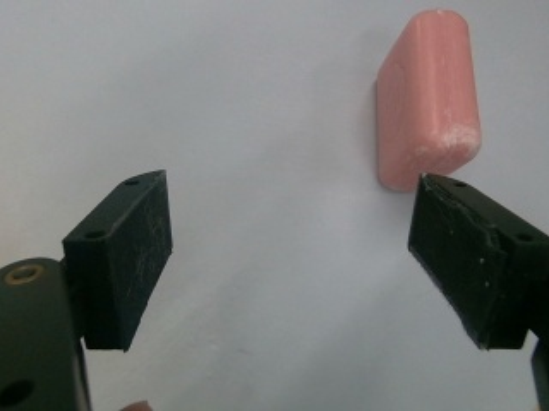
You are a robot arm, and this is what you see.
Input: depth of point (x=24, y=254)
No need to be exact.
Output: Approximately 174 millimeters
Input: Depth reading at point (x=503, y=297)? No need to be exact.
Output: Approximately 74 millimeters
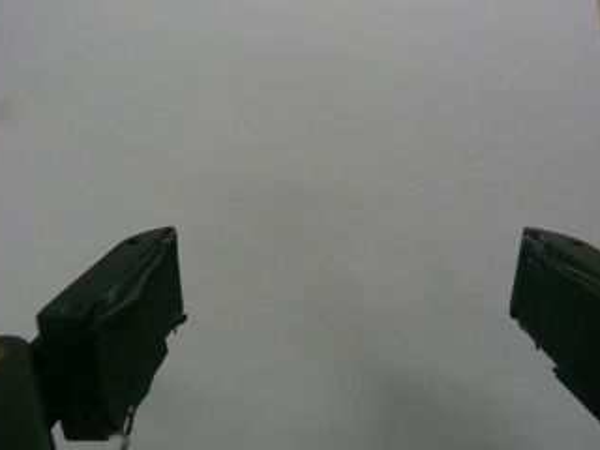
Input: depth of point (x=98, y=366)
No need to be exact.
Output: Approximately 64 millimeters
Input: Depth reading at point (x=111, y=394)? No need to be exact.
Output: Approximately 67 millimeters
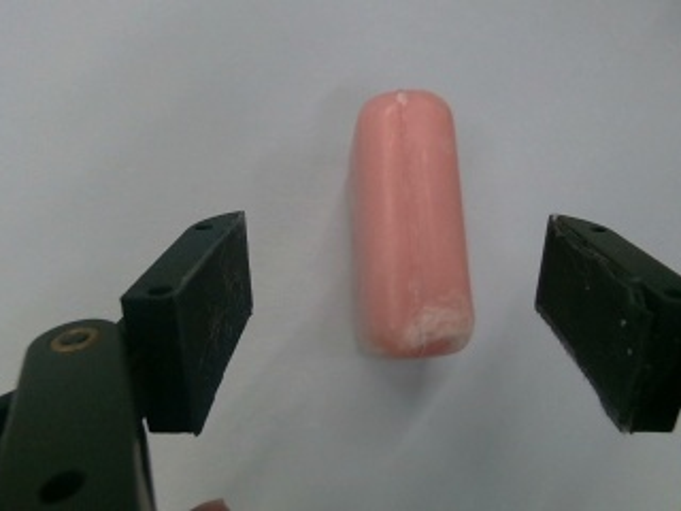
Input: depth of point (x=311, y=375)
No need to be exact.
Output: Approximately 168 millimeters
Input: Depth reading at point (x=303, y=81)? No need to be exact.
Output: Approximately 191 millimeters
